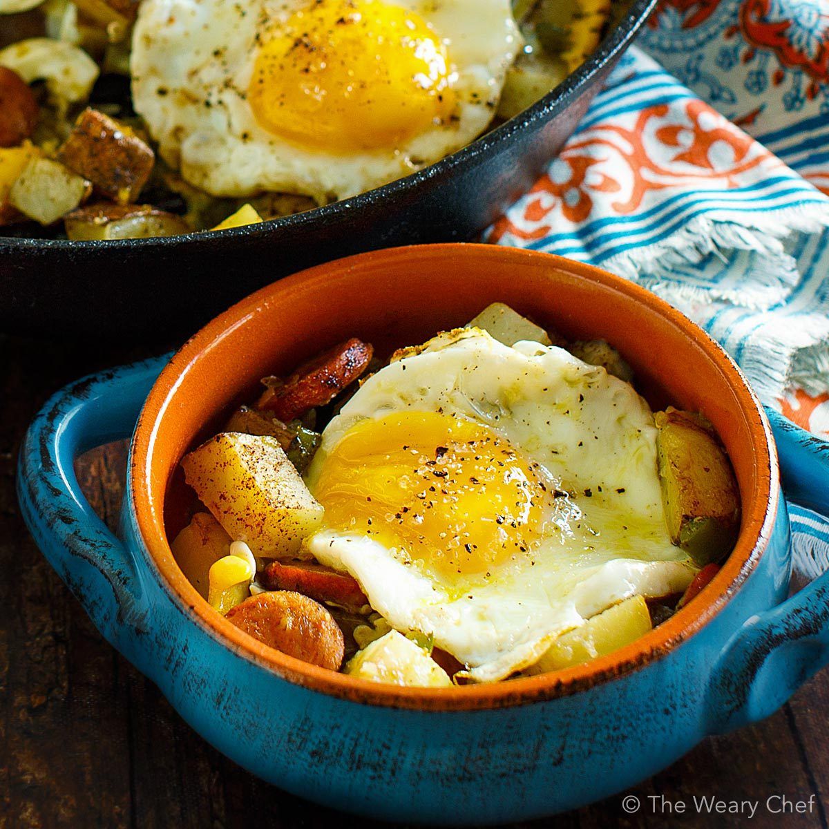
the depth at the roasted potato chunk at (697, 486), in centimetres? Number only.
Answer: 31.2
Next, the distance between the runny egg yolk at (436, 492) and the bowl handle at (65, 497). Report lengths in centimetres. Number only.
Answer: 7.5
Need to know the nearer one: the bowl handle at (65, 497) or the spot at (658, 652).
Answer: spot at (658, 652)
